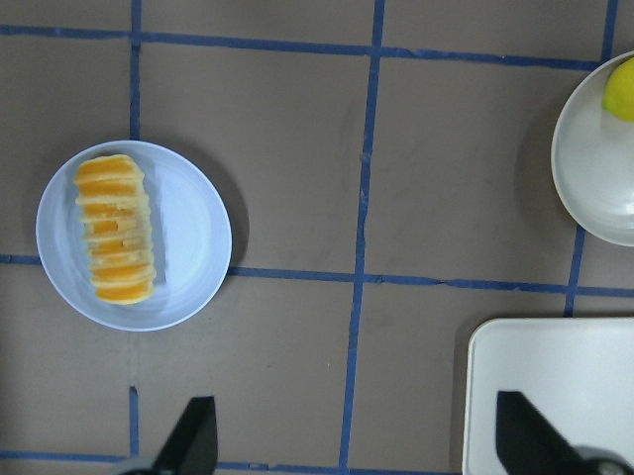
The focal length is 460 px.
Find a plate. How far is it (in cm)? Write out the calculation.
Position in the image: (188, 213)
Edge pixels: (62, 165), (203, 306)
Size in pixels = √((203 − 62)² + (306 − 165)²) = 199 px
Actual size ≈ 20.1 cm
Depth = focal length × actual size ÷ size in pixels = 460 × 20.1 ÷ 199 = 46.5 cm
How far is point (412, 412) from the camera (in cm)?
53.3
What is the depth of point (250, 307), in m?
0.512
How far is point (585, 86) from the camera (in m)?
0.460
